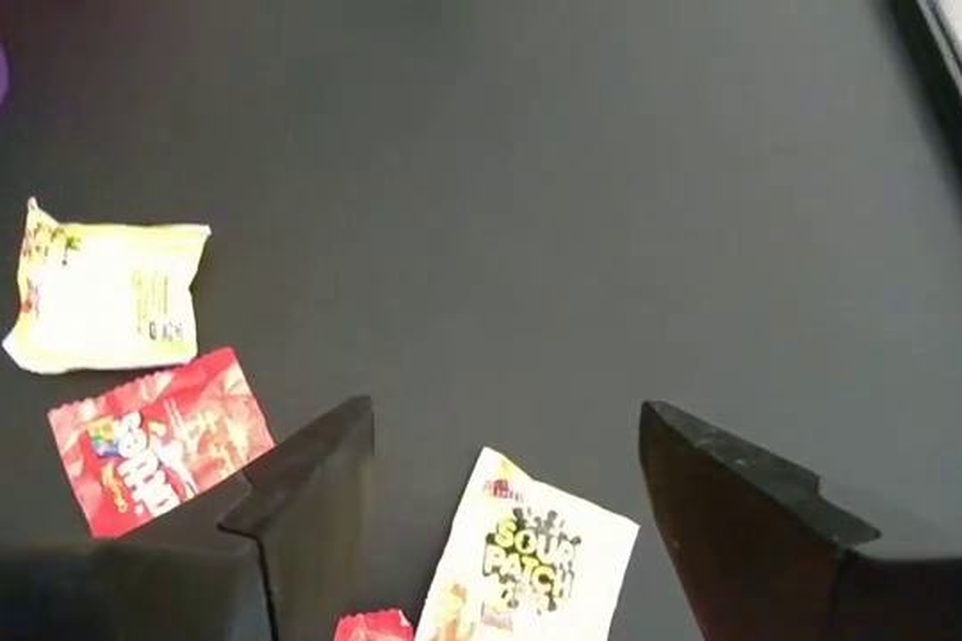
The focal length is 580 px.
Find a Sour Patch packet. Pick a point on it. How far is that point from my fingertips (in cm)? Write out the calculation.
Where the fingertips would meet: at (517, 422), depth ≈ 10.9 cm
Sour Patch packet: at (522, 568), depth ≈ 23.1 cm
Ahead = object depth - fingertip depth = 23.1 - 10.9 = 12.2 cm
Right of the fingertips ≈ 1.4 cm
Down from the fingertips ≈ 8.0 cm
Distance = √(ahead² + right² + down²) = √(12.2² + 1.4² + 8.0²) = 14.7 cm
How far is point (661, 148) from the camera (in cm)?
34.4
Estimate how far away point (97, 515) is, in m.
0.22
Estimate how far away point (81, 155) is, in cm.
27.9
